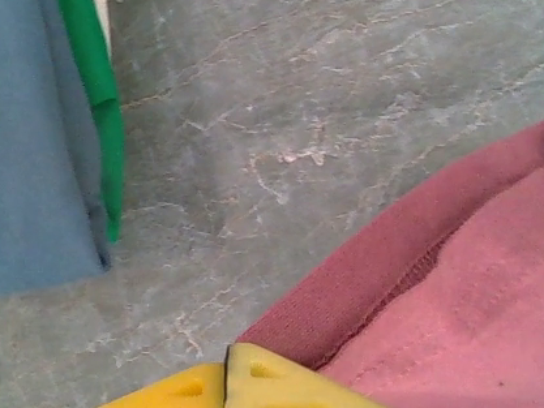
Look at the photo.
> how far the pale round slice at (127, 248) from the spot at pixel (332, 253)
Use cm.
This image doesn't seem to have a pale round slice in it.
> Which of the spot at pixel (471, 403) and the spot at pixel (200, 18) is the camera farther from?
It's the spot at pixel (200, 18).
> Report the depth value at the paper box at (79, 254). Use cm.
I can't spot any paper box.
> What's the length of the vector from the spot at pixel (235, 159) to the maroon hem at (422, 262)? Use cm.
approx 9.6 cm
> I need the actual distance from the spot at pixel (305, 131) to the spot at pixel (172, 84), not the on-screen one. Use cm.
I'd say 7.4 cm.
